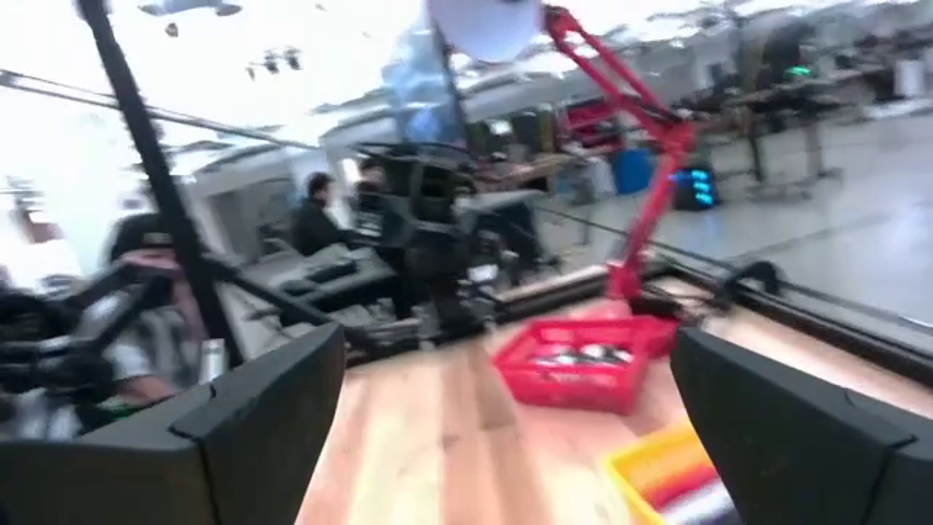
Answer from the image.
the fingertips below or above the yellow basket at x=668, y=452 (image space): Above.
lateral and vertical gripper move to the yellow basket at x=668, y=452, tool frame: Right: 12.4 cm and down: 17.3 cm.
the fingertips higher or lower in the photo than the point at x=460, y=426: Higher.
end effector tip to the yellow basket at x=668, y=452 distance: 26.4 cm.
